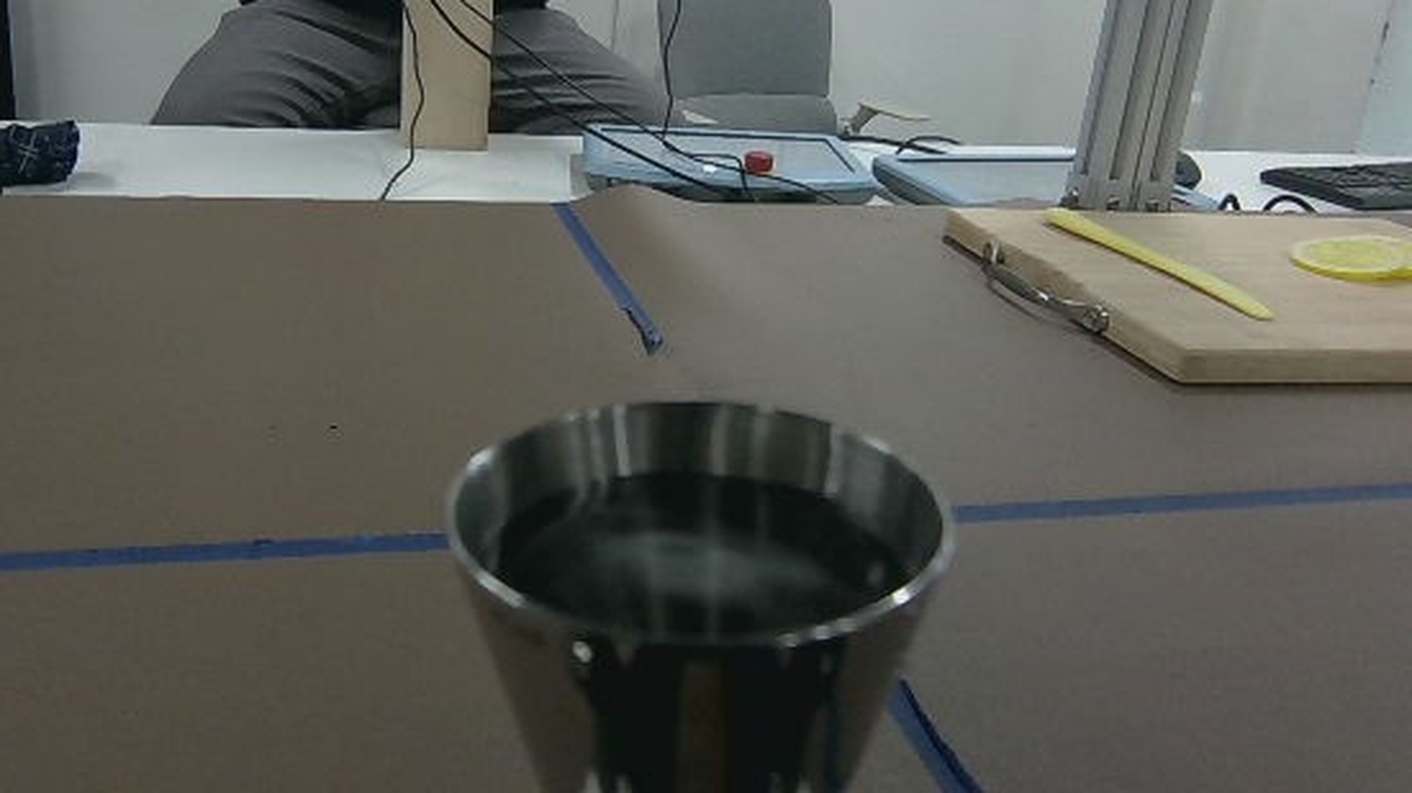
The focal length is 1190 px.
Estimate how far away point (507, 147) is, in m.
1.389
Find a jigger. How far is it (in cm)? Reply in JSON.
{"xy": [702, 578], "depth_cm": 18.8}
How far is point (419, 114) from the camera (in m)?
1.333
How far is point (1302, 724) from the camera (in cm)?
31.7
